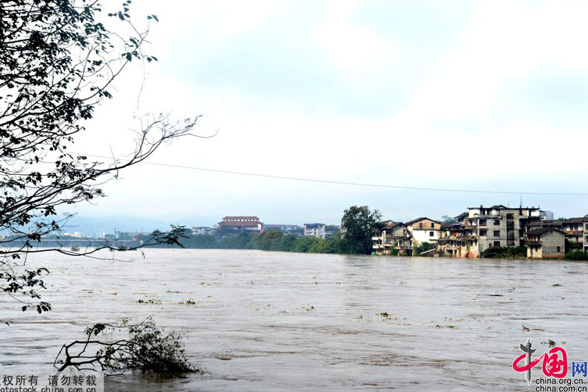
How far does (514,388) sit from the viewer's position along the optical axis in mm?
10933

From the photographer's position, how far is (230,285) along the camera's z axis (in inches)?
1453

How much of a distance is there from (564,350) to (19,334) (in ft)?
46.4

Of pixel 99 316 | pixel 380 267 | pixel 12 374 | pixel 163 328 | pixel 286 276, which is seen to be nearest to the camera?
pixel 12 374

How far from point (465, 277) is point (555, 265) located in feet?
94.0

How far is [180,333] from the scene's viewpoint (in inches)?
656

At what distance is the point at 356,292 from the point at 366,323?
1237 cm

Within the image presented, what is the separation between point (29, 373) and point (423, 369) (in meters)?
7.76

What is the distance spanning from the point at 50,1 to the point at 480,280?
40.9m

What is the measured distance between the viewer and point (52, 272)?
174 ft

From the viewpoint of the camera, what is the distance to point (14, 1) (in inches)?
296

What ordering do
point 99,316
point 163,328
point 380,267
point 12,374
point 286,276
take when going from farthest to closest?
point 380,267
point 286,276
point 99,316
point 163,328
point 12,374

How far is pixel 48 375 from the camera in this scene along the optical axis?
37.5 feet

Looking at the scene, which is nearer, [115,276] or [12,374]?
[12,374]

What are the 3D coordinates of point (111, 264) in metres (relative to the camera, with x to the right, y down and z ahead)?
(-22.91, 8.60, 76.00)

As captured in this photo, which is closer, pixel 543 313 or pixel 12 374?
pixel 12 374

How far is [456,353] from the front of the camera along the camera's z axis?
561 inches

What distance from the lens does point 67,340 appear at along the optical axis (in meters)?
15.4

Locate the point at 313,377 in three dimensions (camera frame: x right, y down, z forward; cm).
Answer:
(38, 347, 1163)

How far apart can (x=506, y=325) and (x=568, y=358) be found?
574cm

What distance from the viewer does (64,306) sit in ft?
77.9

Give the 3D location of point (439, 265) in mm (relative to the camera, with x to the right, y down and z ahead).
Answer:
(17517, 8404, 73215)
